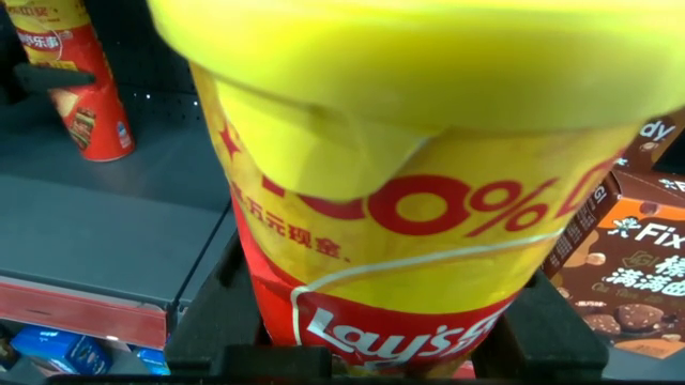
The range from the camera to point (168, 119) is 49 cm.
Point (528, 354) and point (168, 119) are 53 cm apart.
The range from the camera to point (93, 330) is 32 cm.
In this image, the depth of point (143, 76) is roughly 46 cm.
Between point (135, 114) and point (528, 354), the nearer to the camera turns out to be point (528, 354).
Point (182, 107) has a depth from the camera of 48 cm.
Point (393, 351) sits 7 cm from the camera.
